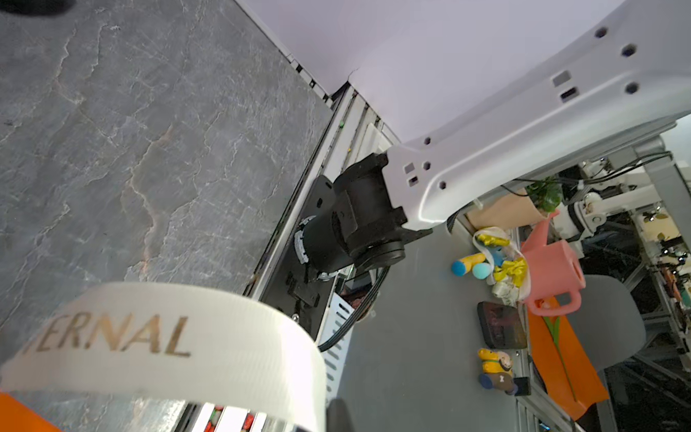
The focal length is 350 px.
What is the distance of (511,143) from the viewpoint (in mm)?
232

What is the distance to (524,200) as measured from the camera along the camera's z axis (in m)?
0.654

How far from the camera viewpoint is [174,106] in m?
0.339

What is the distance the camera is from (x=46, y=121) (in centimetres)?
25.2

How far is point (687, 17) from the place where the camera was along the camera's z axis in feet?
0.600

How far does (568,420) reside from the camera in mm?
666

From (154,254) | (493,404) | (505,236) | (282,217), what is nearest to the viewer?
(154,254)

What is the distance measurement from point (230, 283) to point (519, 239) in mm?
682

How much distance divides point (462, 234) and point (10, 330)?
656 mm

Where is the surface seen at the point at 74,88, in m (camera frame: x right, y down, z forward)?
(-0.228, -0.100, 0.275)

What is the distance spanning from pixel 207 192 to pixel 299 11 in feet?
1.166

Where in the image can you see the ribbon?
(165, 344)

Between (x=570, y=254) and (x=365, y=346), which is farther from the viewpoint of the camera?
(x=570, y=254)

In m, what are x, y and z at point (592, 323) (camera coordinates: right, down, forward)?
(0.859, 0.354, 1.292)

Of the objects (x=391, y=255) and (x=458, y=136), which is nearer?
(x=458, y=136)

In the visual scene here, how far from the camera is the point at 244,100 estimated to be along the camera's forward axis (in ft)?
1.353

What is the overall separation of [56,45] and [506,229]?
728 mm

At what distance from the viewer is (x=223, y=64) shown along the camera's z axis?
408 mm
